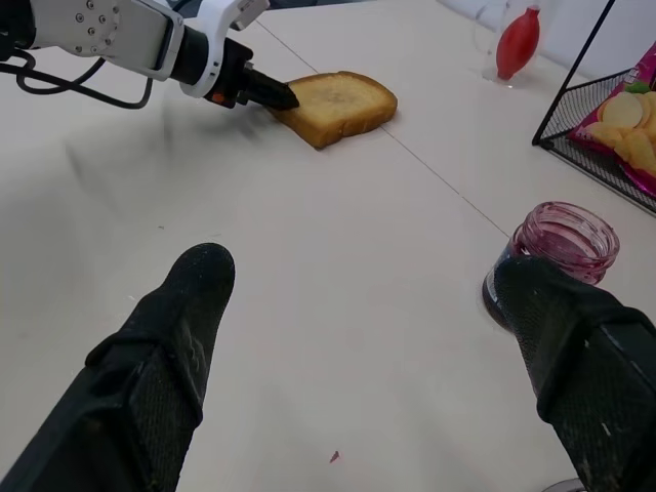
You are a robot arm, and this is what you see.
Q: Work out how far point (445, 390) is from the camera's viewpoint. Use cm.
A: 25.1 centimeters
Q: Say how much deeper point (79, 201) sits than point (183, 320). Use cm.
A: 26.0 centimeters
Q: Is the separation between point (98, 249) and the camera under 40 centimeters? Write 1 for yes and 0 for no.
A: 1
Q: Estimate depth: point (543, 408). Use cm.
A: 8.1 centimeters
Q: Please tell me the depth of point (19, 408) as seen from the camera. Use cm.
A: 22.0 centimeters
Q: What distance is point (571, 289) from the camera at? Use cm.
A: 7.8 centimeters
